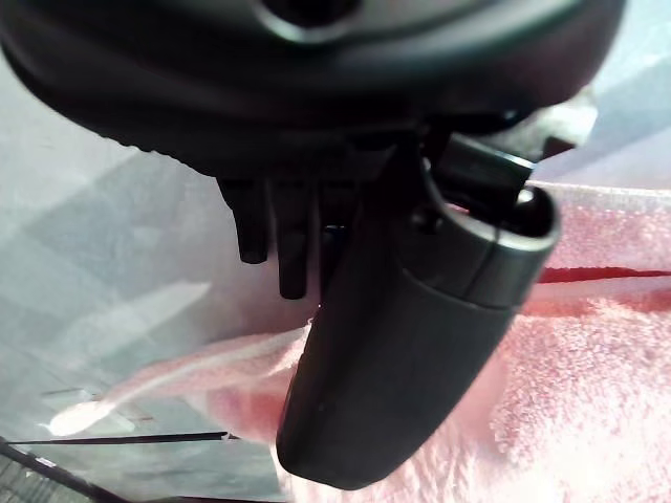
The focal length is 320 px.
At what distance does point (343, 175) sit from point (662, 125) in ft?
0.42

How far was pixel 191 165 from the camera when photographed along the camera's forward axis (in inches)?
2.71

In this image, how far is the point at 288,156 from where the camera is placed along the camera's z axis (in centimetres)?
6.0

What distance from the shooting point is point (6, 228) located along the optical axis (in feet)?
0.63

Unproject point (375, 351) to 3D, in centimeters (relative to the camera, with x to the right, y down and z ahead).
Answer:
(0.8, 1.8, 6.3)

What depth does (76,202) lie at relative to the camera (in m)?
0.17

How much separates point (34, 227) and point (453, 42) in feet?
0.81

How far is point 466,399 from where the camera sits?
0.12 meters

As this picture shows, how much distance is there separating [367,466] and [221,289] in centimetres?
13.3

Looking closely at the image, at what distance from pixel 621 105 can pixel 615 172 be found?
2.4 centimetres

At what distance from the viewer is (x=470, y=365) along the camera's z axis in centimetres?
6.2

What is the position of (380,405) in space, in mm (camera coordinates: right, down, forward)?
(10, 34, 74)

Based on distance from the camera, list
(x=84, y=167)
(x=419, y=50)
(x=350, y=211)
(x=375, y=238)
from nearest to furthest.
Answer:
(x=419, y=50) < (x=375, y=238) < (x=350, y=211) < (x=84, y=167)

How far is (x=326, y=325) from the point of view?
7.7cm

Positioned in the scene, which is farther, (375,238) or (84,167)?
(84,167)

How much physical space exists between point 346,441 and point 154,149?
89 millimetres

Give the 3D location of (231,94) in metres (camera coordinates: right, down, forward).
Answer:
(-0.016, -0.025, 0.047)

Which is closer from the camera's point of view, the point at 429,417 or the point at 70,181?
the point at 429,417

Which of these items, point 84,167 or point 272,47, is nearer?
point 272,47

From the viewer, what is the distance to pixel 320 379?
8.1cm

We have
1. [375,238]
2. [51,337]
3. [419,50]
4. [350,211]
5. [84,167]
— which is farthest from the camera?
[51,337]

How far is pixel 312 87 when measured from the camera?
1.78 inches
